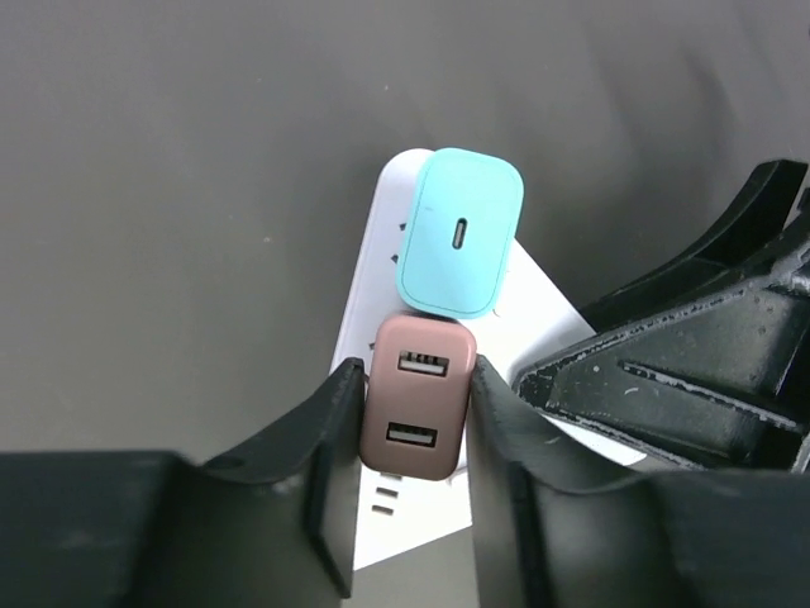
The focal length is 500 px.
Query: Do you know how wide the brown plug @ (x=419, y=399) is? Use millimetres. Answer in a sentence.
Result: The width of the brown plug @ (x=419, y=399) is 24 millimetres.
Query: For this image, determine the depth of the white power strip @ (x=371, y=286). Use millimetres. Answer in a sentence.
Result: In camera coordinates, the white power strip @ (x=371, y=286) has a depth of 160 millimetres.
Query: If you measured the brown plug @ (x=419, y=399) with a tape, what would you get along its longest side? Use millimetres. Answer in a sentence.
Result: The longest measurement of the brown plug @ (x=419, y=399) is around 38 millimetres.
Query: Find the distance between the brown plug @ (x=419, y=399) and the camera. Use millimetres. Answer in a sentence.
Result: The camera is separated from the brown plug @ (x=419, y=399) by 120 millimetres.
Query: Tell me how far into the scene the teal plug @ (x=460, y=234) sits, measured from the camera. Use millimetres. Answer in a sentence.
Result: Measured from the camera, the teal plug @ (x=460, y=234) is 124 millimetres away.
